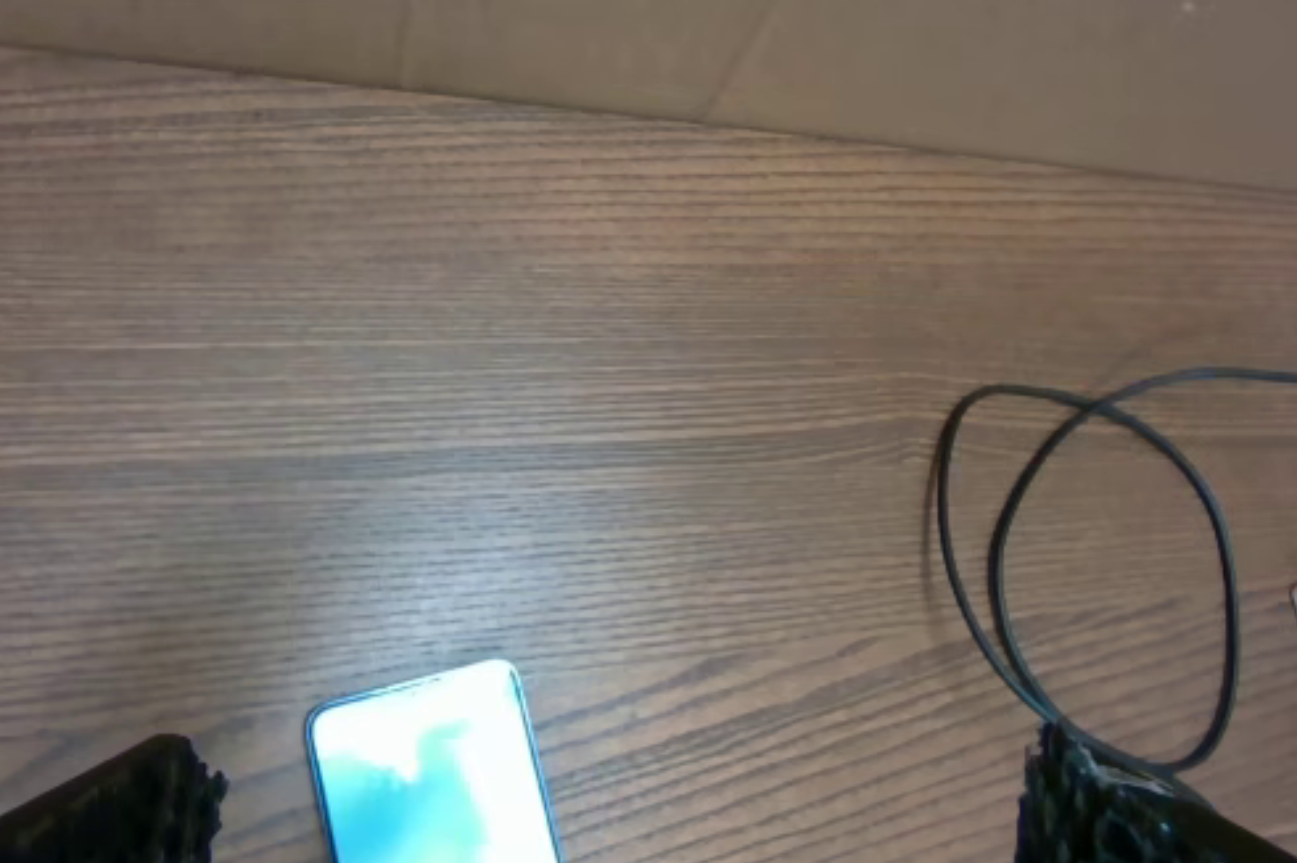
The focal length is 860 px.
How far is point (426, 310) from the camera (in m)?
0.352
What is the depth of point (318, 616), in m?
0.310
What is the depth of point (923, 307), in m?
0.441
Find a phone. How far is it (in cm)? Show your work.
Location: (426, 766)
Opposite edges: (330, 848), (547, 801)
Size in pixels = √((547 - 330)² + (848 - 801)²) = 222 px
Physical size ≈ 7.5 cm
Depth = focal length × physical size / size in pixels = 860 × 7.5 / 222 = 29.1 cm
